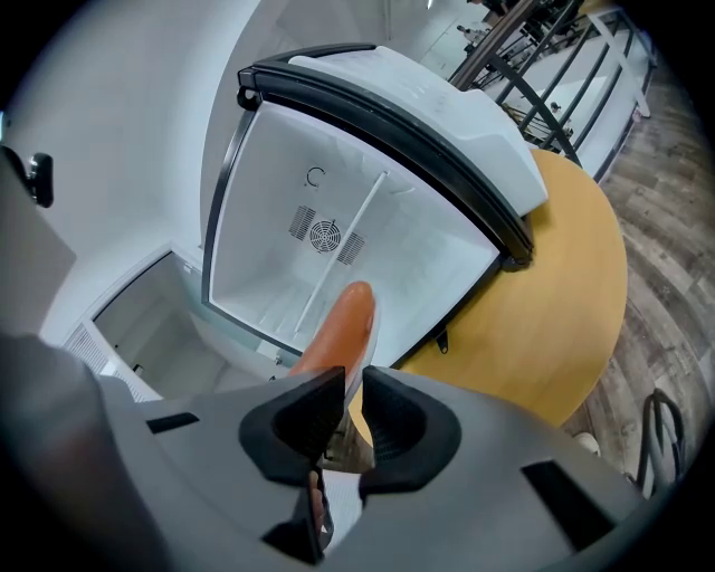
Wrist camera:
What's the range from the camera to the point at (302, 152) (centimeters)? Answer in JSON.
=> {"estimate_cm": 30.0}
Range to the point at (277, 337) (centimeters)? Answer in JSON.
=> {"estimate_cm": 33.0}
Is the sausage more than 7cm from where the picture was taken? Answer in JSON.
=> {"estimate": true}
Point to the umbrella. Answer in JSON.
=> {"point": null}
